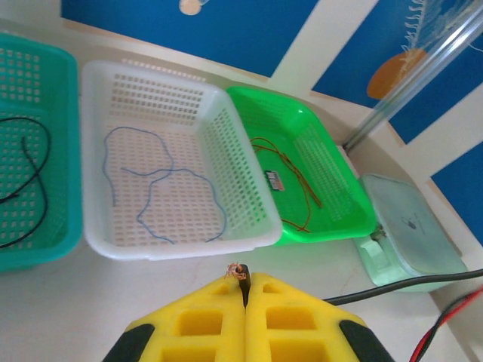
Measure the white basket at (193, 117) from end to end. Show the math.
True size ≈ 26.4 cm
Opposite edges: (83, 161), (255, 157)
Size in the image = √((255 - 83)² + (161 - 157)²) = 172 px
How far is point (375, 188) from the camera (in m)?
0.67
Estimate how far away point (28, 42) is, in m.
0.42
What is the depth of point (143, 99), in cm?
55.3
